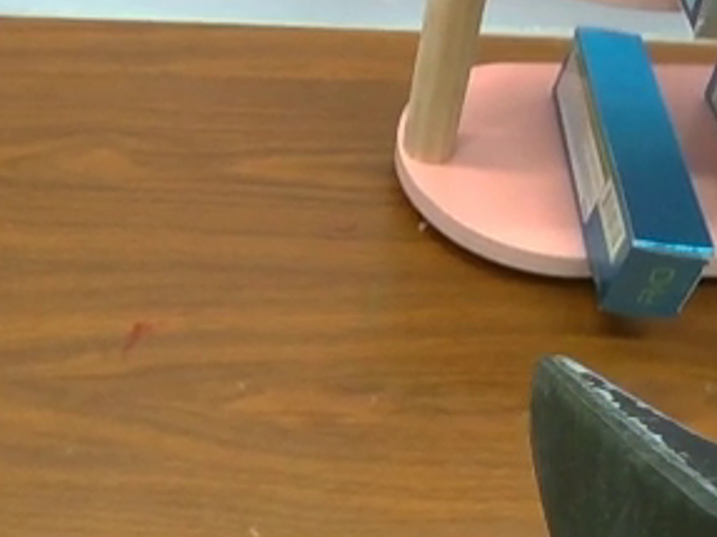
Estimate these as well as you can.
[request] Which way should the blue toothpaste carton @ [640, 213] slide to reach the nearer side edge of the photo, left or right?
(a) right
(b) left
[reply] (a)
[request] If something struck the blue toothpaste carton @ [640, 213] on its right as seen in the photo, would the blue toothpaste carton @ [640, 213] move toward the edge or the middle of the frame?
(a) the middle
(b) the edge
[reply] (a)
